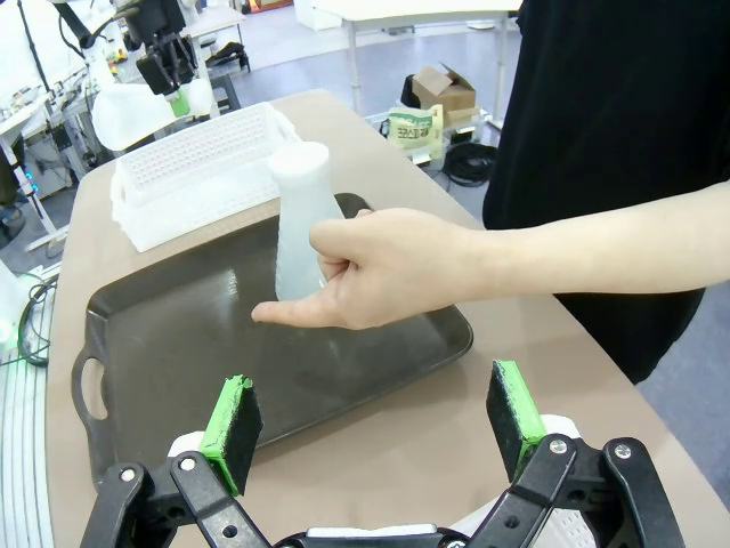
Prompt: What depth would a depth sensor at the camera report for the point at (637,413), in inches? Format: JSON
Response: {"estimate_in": 12.9}

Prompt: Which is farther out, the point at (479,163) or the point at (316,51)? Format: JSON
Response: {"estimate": "point at (316,51)"}

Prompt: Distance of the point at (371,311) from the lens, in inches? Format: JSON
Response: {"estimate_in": 10.4}

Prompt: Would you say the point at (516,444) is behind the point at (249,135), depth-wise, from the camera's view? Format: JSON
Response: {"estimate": false}

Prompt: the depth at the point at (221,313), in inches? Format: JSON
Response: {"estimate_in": 17.6}

